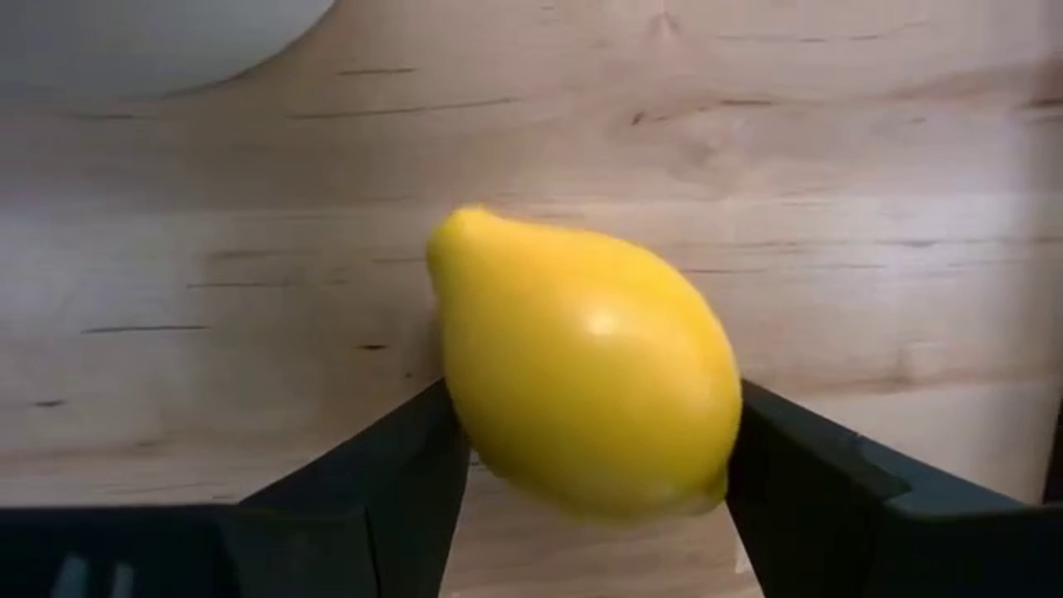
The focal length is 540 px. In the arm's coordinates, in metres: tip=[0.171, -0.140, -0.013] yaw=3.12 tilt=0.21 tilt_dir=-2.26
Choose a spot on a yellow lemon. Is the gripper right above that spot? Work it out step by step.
Yellow lemon: pixel (582, 366)
Spot straight below the gripper: (594, 393)
Offset right in the image: about -0.010 m
Offset up in the image: about 0.018 m
Image right, in the arm's axes = (cos(yaw), sin(yaw)) = (cos(3.12), sin(3.12)) = (-1.000, 0.022)
Image up, in the arm's axes = (-sin(yaw), cos(yaw)) = (-0.022, -1.000)
Move = offset right * image right + offset up * image up = -0.010 * (-1.000, 0.022) + 0.018 * (-0.022, -1.000) = (0.010, -0.018) m
Target = tip + move = (0.171, -0.140) + (0.010, -0.018) = (0.181, -0.158) m
Length of the move = sqrt(0.010^2 + (-0.018)^2) = 0.021 m
Lined up (within 0.02 m)? 0.021 >= 0.02, so no
